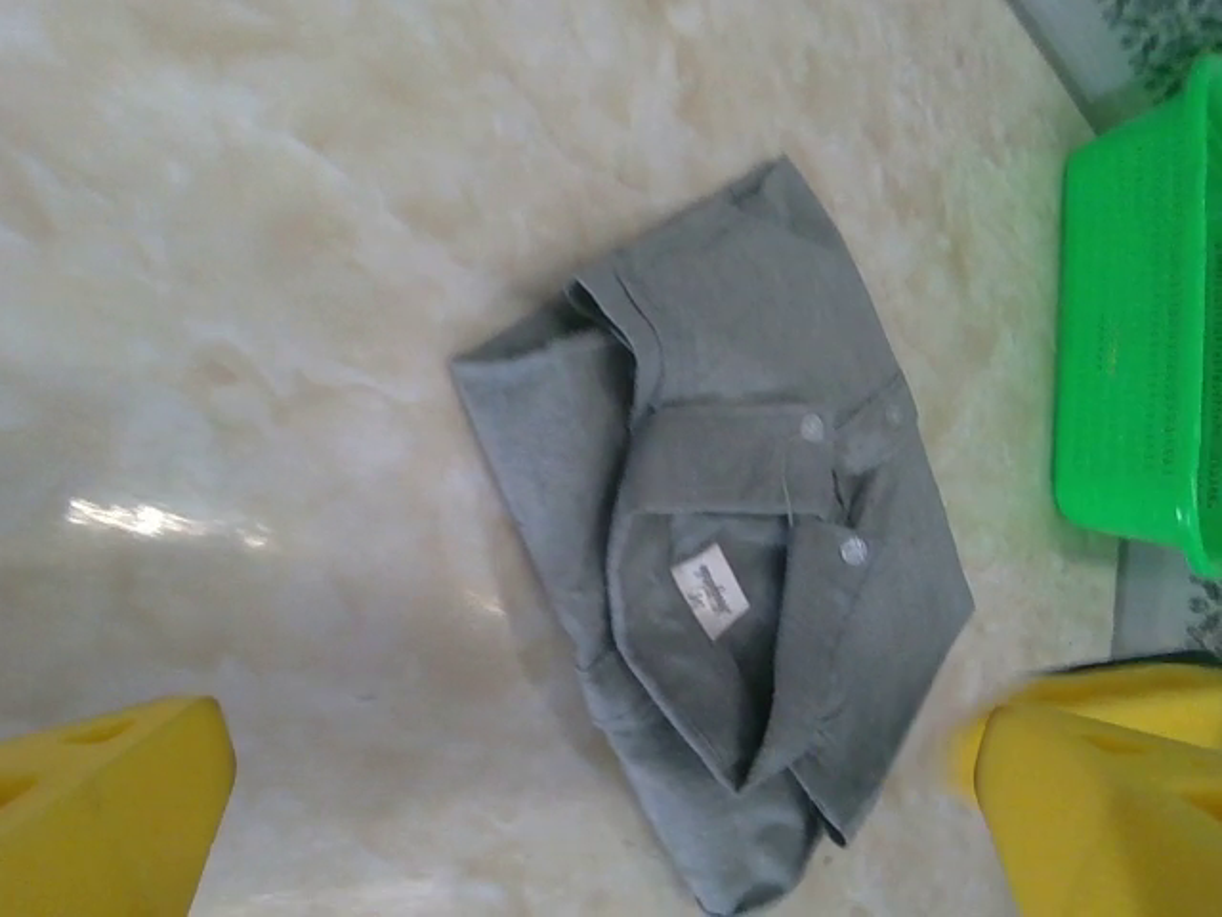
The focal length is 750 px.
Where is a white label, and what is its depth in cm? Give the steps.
Pixel: (707, 581)
Edge pixels: (694, 557), (729, 625)
Size in pixels = sqrt((729 - 694)^2 + (625 - 557)^2) = 76 px
Physical size ≈ 3.2 cm
Depth = focal length * physical size / size in pixels = 750 * 3.2 / 76 = 31.6 cm
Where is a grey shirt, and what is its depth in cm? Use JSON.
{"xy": [697, 434], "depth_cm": 27.7}
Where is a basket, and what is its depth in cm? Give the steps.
Pixel: (1138, 348)
Edge pixels: (1137, 119), (1137, 537)
Size in pixels = 537 - 119 = 418 px
Physical size ≈ 30.0 cm
Depth = focal length * physical size / size in pixels = 750 * 30.0 / 418 = 53.8 cm
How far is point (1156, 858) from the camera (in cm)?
6.6
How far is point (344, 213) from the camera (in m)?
0.238
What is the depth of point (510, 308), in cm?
27.6
